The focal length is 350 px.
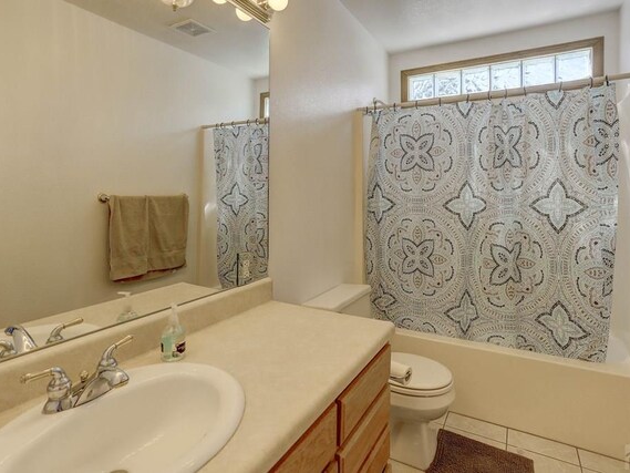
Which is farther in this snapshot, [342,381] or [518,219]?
[518,219]

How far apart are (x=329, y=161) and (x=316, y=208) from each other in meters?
0.32

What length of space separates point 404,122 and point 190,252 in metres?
1.51

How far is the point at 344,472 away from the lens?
36.6 inches

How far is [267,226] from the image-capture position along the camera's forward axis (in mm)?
1569

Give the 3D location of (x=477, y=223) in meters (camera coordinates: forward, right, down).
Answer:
(1.98, 0.91, -0.07)

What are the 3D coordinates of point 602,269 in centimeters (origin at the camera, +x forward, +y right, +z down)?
(173, 141, 16)

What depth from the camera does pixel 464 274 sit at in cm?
203

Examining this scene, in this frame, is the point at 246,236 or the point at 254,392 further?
the point at 246,236

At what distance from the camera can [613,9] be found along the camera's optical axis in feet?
7.08

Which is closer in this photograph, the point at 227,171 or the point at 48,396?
the point at 48,396

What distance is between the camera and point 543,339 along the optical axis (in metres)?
1.88

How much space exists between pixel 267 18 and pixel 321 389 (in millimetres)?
1441

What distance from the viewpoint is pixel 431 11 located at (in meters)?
2.16

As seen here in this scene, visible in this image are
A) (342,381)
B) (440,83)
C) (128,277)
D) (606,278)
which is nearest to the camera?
(342,381)

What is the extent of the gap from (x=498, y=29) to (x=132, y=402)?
2.92m

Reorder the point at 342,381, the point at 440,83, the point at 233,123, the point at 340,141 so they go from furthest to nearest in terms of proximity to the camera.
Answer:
the point at 440,83
the point at 340,141
the point at 233,123
the point at 342,381

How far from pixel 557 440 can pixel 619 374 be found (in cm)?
45

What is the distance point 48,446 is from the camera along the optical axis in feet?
2.14

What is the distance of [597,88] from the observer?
172 cm

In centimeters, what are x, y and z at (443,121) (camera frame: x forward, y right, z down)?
(204, 74, -67)

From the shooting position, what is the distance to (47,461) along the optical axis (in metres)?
0.65

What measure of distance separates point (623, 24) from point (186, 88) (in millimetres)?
2544
